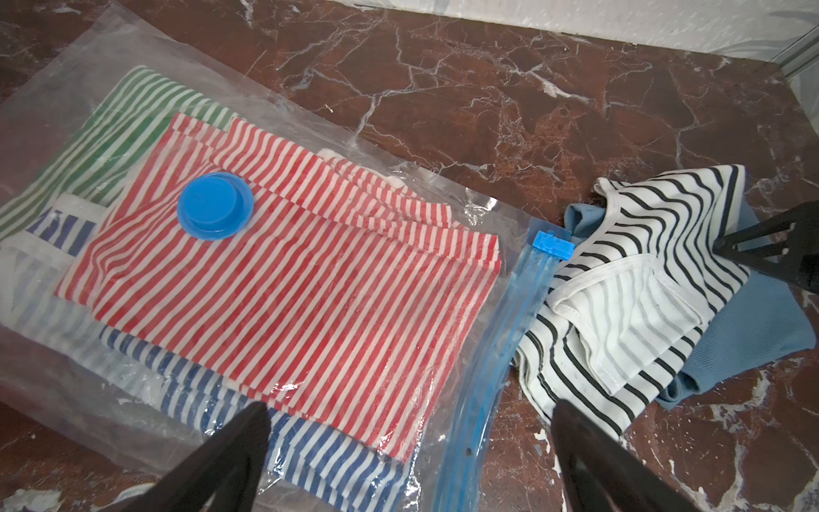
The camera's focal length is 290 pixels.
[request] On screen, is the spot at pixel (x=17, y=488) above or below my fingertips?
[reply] Below
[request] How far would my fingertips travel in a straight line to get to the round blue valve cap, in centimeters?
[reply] 20cm
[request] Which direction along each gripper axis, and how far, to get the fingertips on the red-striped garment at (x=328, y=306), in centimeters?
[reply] 6cm to the left, 5cm down, 12cm forward
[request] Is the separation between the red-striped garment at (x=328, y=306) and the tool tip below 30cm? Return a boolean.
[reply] True
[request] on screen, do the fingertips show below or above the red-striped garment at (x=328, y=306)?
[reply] Below
